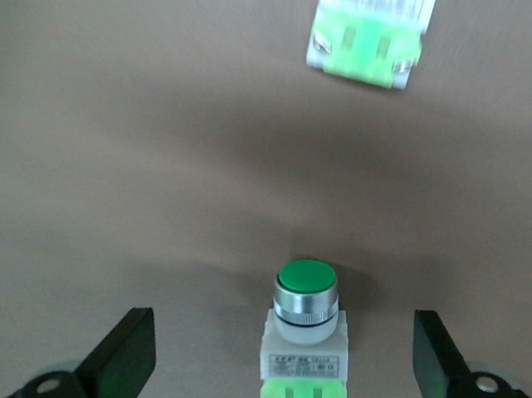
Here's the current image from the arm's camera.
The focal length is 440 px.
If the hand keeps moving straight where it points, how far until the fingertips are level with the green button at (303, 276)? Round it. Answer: 0.03 metres
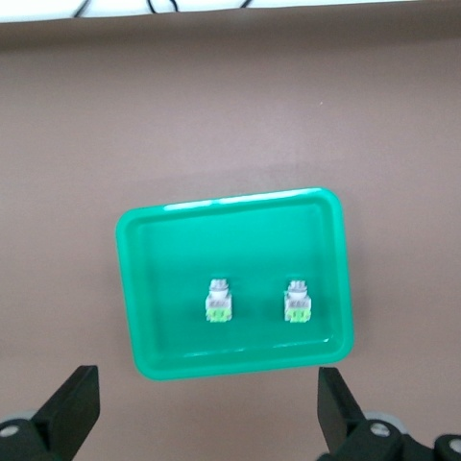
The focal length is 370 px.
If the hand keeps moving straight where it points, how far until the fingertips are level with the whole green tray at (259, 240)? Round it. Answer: 0.41 metres
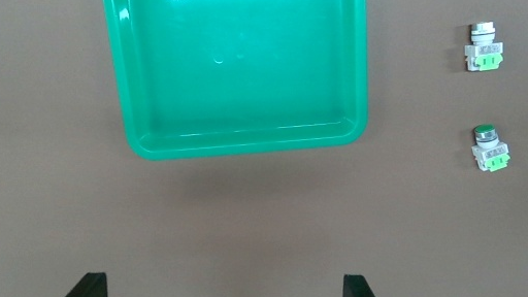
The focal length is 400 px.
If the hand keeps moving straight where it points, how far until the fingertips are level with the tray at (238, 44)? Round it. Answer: 0.40 metres
